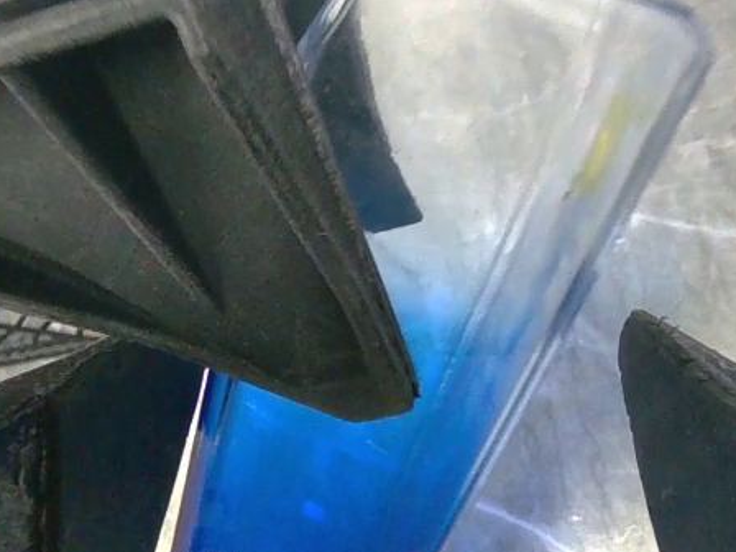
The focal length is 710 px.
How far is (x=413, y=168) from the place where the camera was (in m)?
0.12

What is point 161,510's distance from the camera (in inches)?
5.26

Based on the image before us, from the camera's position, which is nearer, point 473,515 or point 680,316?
point 680,316

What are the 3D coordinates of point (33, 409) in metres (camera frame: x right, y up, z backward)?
(-0.042, -0.017, -0.095)

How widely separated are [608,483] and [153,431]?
0.600 ft

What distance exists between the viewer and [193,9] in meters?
0.07

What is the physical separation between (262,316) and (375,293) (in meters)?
0.02

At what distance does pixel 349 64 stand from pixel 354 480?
8.1 cm

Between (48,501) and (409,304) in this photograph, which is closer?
(48,501)

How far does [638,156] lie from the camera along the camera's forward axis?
116 millimetres

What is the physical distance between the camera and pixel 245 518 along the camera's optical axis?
5.99 inches

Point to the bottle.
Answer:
(465, 253)

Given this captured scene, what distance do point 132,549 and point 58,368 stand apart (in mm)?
33

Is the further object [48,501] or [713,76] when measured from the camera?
[713,76]

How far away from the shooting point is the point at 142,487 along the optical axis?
0.12 m

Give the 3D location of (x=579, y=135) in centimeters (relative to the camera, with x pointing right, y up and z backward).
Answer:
(3.5, 2.4, -11.5)

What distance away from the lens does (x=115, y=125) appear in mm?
94

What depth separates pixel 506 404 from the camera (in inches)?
5.39
